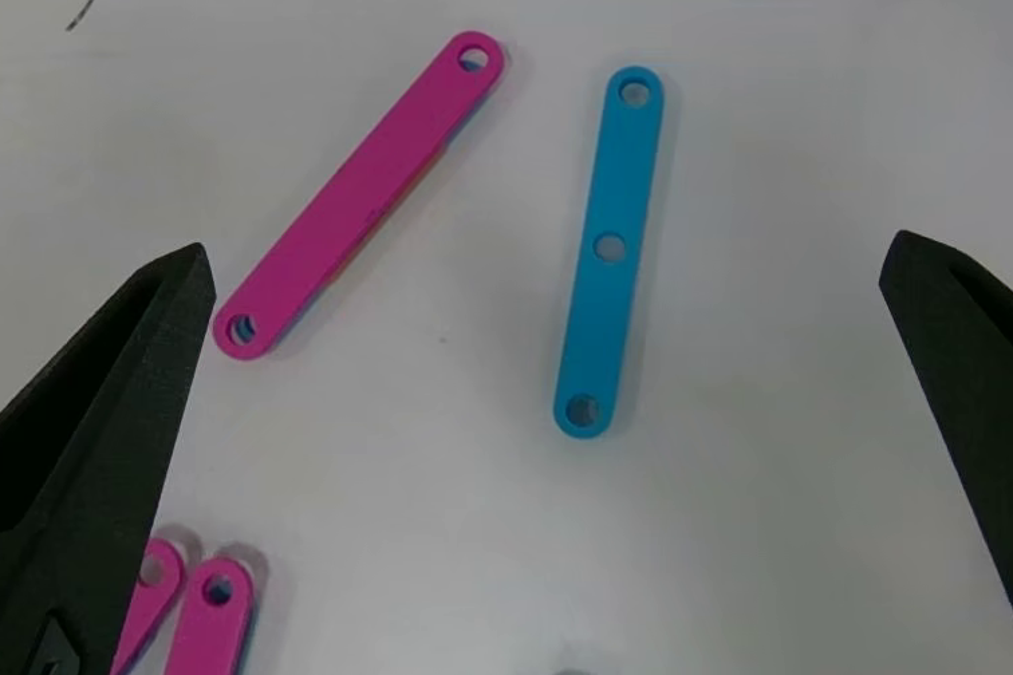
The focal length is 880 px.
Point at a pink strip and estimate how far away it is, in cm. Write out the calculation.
Pixel: (394, 156)
Edge pixels: (226, 353), (493, 38)
Span in the image = sqrt((493 - 226)^2 + (353 - 38)^2) = 413 px
True span: about 13.0 cm
Depth = focal length * true span / span in the image = 880 * 13.0 / 413 = 27.7 cm
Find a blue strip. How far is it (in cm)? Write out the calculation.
Pixel: (609, 260)
Edge pixels: (579, 437), (641, 67)
Span in the image = sqrt((641 - 579)^2 + (437 - 67)^2) = 375 px
True span: about 11.6 cm
Depth = focal length * true span / span in the image = 880 * 11.6 / 375 = 27.2 cm
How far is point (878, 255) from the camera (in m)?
0.262
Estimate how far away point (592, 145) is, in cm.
27.8
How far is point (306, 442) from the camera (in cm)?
27.2
